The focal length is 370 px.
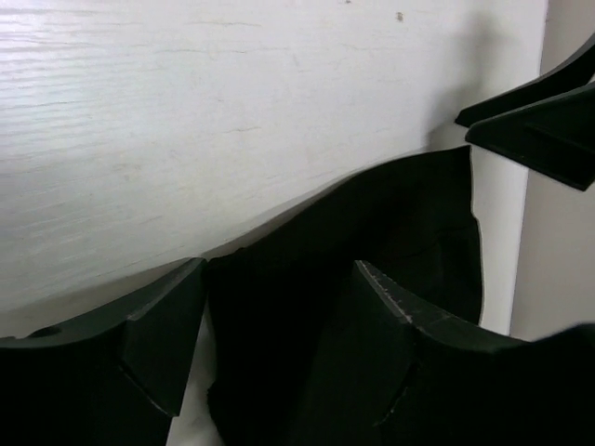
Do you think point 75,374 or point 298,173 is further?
point 298,173

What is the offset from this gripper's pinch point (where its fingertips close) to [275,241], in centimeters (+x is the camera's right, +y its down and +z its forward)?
(-0.1, -1.0, 1.4)

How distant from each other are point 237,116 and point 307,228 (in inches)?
2.40

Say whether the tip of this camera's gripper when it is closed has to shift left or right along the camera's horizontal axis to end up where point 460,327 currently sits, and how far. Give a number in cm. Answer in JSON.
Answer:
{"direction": "right", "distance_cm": 4.2}

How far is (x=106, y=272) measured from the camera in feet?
0.408

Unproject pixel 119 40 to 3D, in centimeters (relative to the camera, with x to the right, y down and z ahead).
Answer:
(-5.4, -5.9, 11.4)

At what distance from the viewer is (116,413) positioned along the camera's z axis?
0.251ft

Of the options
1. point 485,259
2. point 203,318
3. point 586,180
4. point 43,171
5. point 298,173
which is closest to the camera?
point 43,171

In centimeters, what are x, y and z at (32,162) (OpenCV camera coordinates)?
(-7.4, -1.9, 10.4)

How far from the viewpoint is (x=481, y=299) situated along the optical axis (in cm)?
30.7

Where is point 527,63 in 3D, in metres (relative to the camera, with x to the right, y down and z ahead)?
(0.294, -0.202, 0.447)

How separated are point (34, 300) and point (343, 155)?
0.524 ft

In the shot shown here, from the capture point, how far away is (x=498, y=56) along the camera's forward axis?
36.7 cm

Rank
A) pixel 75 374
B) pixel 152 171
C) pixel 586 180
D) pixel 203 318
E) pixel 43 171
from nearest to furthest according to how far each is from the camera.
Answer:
pixel 75 374, pixel 43 171, pixel 152 171, pixel 203 318, pixel 586 180

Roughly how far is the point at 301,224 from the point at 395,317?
0.309 ft

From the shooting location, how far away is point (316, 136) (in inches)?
7.45

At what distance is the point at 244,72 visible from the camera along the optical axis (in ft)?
0.494

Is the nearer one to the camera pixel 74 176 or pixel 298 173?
pixel 74 176

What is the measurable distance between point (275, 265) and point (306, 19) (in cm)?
11.5

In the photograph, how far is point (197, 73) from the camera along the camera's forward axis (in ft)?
0.445

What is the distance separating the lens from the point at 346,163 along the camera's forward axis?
21.2 cm

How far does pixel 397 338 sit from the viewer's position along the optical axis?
8.5cm

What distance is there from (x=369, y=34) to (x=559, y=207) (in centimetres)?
50.9

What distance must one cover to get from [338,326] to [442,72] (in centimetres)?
21.9

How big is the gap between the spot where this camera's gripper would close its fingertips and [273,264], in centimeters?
0.8

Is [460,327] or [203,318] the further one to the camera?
[203,318]

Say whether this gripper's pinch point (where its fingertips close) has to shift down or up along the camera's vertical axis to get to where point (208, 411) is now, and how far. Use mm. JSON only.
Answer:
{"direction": "down", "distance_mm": 69}
